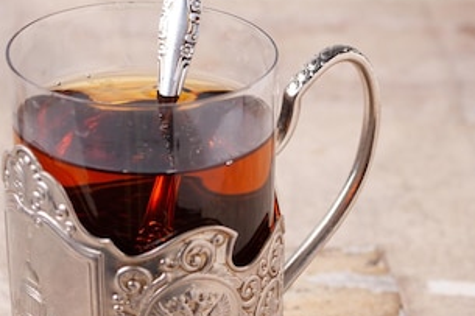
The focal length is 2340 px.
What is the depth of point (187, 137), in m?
0.568
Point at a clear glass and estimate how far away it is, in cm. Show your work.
Position in the image: (145, 136)
Edge pixels: (8, 45), (273, 192)
Size in the image = sqrt((273 - 8)^2 + (192 - 45)^2) = 303 px
True size: about 7.4 cm
Depth = focal length * true size / size in the image = 2340 * 7.4 / 303 = 57.1 cm
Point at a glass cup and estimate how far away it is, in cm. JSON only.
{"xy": [151, 277], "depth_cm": 57.2}
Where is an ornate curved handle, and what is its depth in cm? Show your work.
Position in the image: (360, 154)
Edge pixels: (285, 288), (341, 45)
Size in the image = sqrt((341 - 285)^2 + (288 - 45)^2) = 249 px
True size: about 6.5 cm
Depth = focal length * true size / size in the image = 2340 * 6.5 / 249 = 61.1 cm
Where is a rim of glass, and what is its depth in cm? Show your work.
Position in the image: (144, 2)
Edge pixels: (10, 39), (277, 49)
Size in the image = sqrt((277 - 10)^2 + (49 - 39)^2) = 267 px
True size: about 6.8 cm
Depth = focal length * true size / size in the image = 2340 * 6.8 / 267 = 59.6 cm
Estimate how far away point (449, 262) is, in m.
0.734
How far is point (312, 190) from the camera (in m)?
0.785
